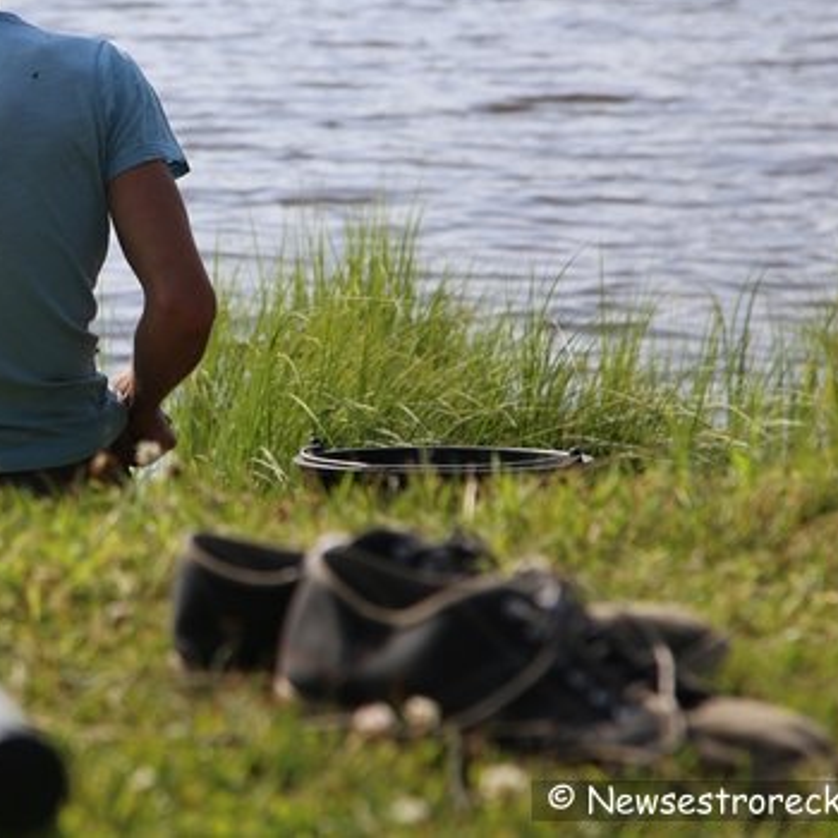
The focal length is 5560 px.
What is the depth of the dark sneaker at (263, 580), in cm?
653.5
